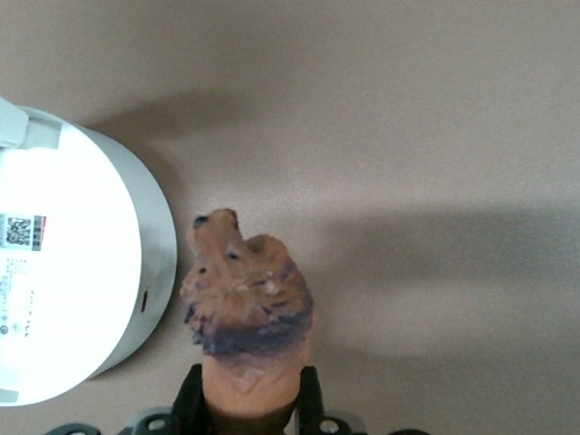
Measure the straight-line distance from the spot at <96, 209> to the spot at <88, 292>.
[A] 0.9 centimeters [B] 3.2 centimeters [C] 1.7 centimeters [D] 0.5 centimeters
[B] 3.2 centimeters

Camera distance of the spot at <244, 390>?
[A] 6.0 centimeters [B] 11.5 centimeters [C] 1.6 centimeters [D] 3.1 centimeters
[B] 11.5 centimeters

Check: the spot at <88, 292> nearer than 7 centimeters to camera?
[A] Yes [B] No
[B] No

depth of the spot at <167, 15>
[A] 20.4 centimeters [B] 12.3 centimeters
[A] 20.4 centimeters

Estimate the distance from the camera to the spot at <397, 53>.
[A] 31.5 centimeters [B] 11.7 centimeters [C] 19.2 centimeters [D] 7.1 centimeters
[C] 19.2 centimeters

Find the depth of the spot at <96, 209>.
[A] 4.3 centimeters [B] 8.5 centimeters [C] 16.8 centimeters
[C] 16.8 centimeters

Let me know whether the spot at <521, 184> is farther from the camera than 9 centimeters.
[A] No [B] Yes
[B] Yes

